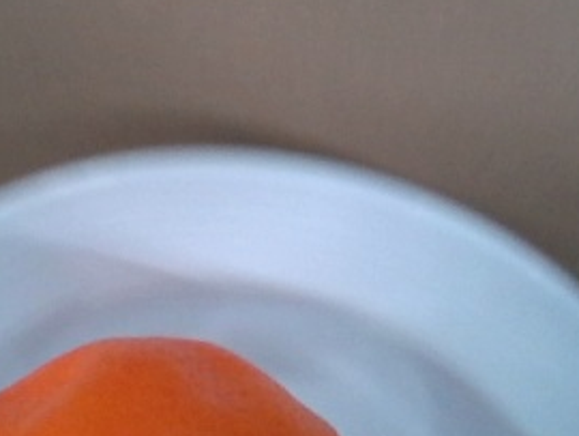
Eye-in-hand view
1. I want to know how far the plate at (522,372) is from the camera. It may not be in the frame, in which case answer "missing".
19.2 cm.
